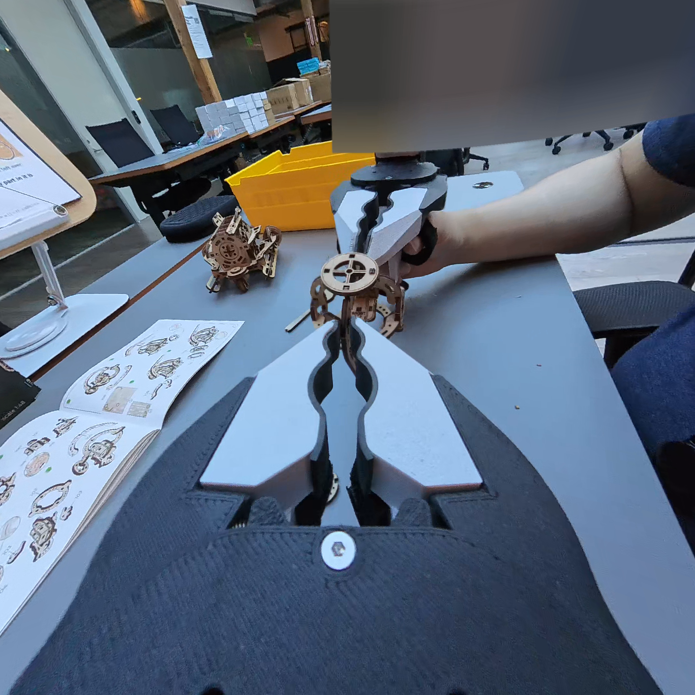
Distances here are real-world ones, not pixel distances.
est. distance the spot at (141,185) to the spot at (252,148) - 124.9 cm.
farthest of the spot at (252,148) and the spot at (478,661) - The spot at (252,148).
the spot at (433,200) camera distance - 20.2 cm.
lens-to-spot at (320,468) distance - 7.5 cm.
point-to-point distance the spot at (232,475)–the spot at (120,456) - 23.4 cm.
